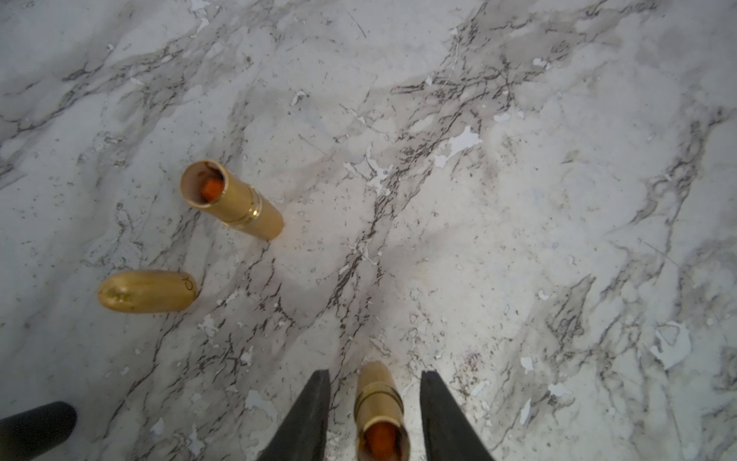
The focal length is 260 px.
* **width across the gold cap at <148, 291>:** 0.018 m
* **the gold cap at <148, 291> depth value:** 0.109 m
